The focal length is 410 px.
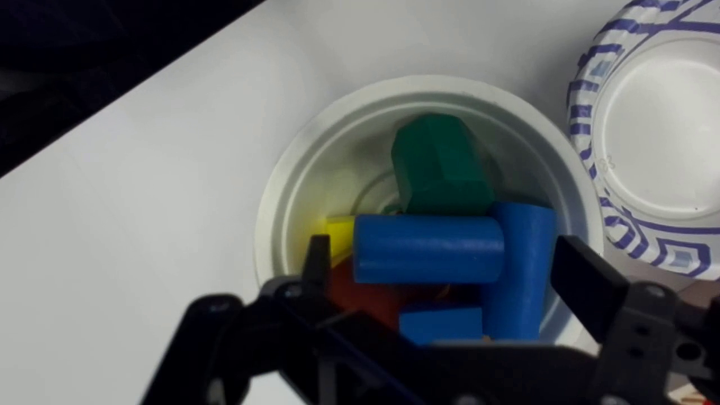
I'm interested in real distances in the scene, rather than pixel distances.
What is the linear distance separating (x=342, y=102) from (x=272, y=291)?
0.316 ft

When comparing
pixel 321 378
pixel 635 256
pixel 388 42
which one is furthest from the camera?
pixel 388 42

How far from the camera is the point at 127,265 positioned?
0.822ft

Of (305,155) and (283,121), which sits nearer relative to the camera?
(305,155)

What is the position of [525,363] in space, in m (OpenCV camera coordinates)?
(0.036, 0.035, 0.090)

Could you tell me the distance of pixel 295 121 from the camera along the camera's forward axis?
24.1 centimetres

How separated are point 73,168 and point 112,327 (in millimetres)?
99

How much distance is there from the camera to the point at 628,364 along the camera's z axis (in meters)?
0.080

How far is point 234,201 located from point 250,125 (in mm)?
46

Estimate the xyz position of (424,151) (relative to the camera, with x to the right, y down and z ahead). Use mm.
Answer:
(28, -25, 192)

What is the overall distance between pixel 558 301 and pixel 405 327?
0.076 meters

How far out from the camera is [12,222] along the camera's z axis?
0.817ft

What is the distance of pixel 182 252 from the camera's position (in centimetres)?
24.9

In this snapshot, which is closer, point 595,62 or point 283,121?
point 595,62

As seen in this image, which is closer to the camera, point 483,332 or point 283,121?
point 483,332

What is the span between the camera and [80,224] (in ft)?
0.816

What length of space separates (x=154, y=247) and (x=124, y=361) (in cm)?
7.6

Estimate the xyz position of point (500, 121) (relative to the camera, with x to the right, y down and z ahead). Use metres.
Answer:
(0.063, -0.038, 0.189)

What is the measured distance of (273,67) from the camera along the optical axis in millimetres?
239

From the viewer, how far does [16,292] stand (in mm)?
254

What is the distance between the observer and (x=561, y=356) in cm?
9.2

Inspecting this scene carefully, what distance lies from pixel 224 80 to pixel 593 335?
220 mm

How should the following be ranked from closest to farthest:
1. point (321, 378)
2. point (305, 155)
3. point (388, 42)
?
point (321, 378) → point (305, 155) → point (388, 42)
